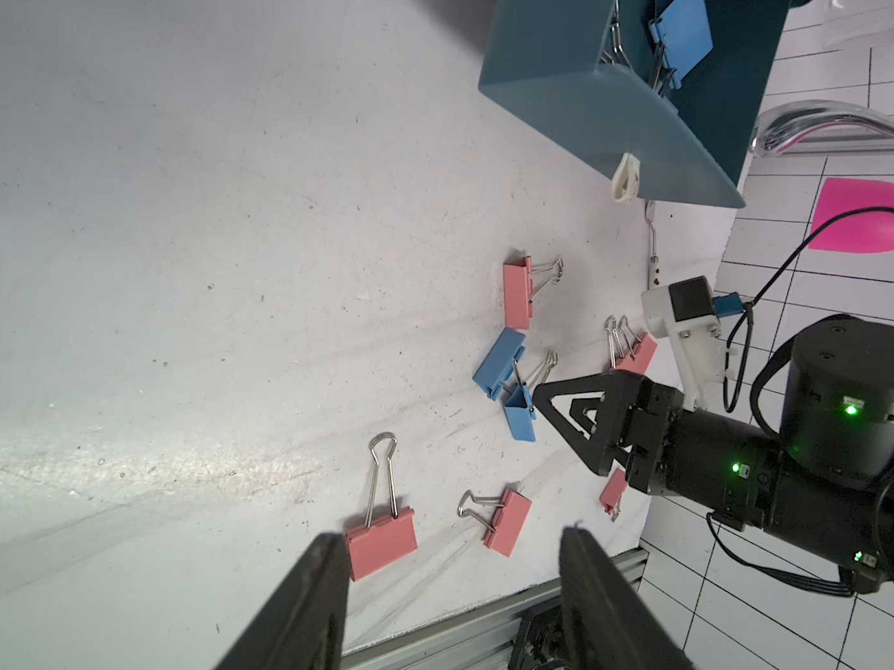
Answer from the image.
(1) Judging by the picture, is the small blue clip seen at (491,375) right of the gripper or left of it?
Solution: right
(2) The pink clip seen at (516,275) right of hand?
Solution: Yep.
